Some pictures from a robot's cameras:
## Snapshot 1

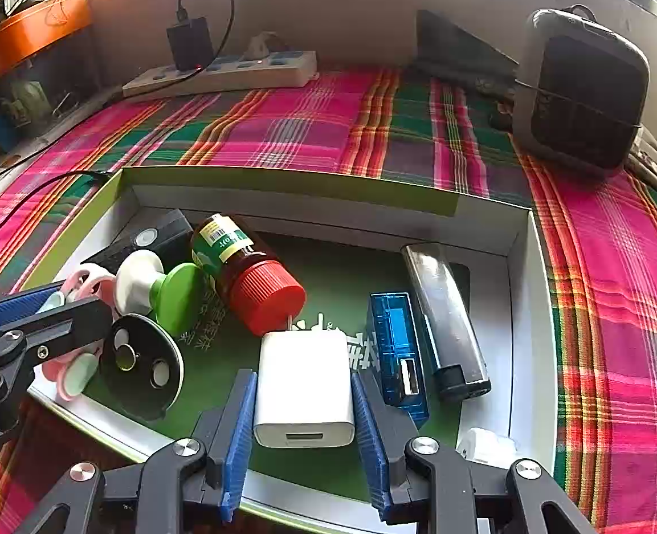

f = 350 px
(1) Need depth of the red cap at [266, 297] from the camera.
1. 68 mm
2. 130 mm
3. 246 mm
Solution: 2
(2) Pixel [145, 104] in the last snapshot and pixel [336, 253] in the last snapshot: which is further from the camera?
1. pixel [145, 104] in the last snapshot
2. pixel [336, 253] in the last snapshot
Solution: 1
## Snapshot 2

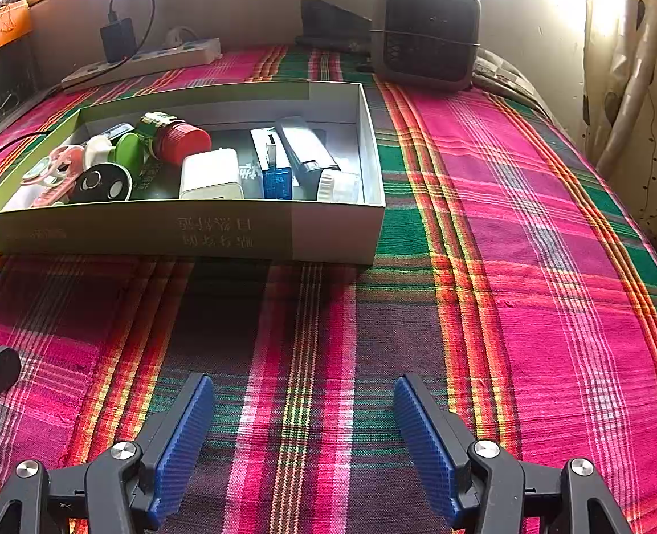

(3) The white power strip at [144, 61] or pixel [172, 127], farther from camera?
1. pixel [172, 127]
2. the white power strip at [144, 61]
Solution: 2
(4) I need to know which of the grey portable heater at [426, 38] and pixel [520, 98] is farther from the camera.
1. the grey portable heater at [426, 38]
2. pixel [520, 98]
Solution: 2
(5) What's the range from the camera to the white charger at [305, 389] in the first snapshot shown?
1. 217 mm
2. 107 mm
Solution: 2
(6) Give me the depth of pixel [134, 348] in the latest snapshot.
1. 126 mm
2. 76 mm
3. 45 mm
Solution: 1
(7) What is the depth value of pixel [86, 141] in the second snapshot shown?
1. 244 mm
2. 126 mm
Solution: 1
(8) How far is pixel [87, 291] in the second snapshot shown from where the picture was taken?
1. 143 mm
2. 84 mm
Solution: 1
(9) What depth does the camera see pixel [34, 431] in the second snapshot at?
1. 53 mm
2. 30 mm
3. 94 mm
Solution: 3
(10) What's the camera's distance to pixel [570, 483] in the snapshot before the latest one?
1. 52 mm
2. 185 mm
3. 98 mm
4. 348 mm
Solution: 3
